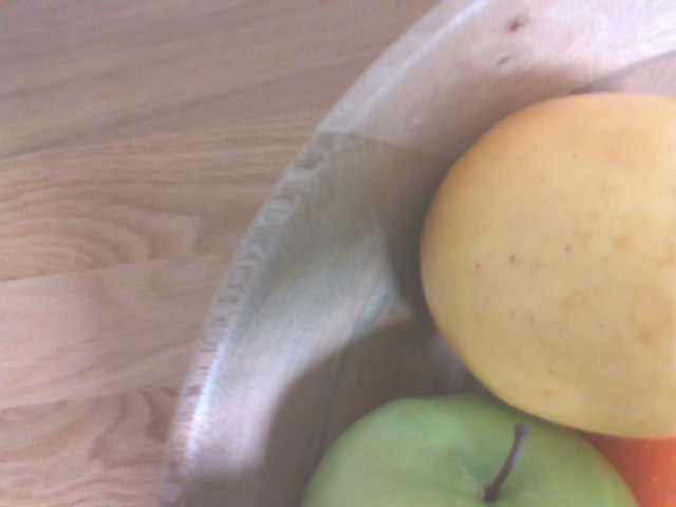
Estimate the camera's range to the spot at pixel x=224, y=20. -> about 220mm
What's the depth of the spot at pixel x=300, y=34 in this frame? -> about 218mm
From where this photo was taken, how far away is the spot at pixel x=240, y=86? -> about 220mm
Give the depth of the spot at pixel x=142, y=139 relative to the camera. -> about 223mm
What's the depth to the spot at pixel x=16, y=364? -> about 233mm
